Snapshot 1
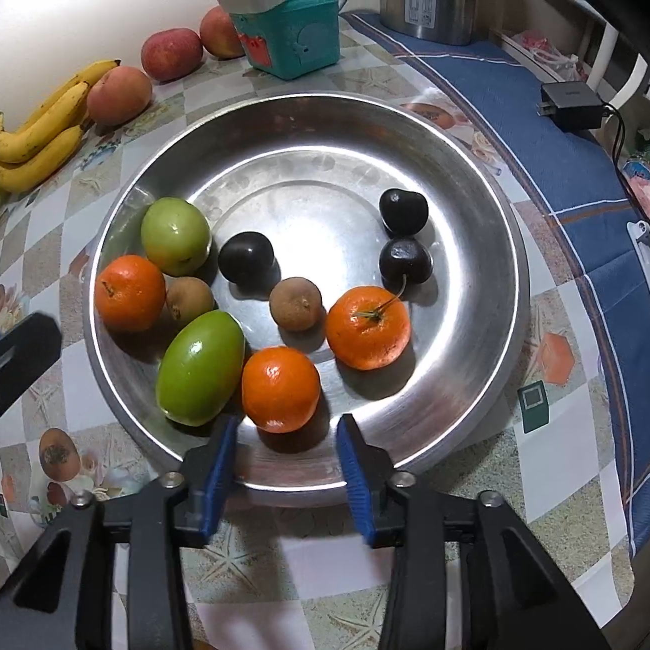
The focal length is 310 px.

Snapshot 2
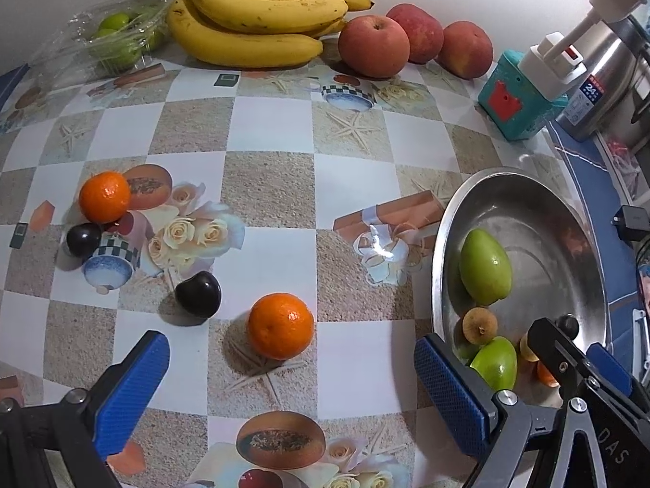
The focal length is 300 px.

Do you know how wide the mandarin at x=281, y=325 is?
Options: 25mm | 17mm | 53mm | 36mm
36mm

